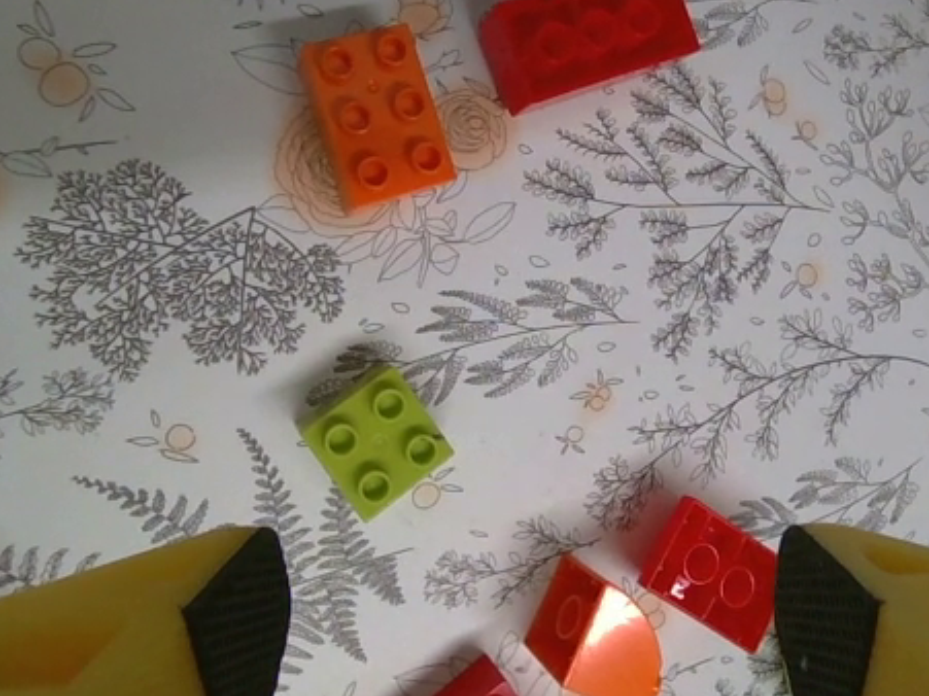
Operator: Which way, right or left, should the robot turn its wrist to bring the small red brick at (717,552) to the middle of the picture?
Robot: right
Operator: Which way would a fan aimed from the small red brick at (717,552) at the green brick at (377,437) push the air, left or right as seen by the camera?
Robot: left
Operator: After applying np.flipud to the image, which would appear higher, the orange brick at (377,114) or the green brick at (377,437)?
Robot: the green brick
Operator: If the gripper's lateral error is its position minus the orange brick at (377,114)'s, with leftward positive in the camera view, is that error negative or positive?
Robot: negative
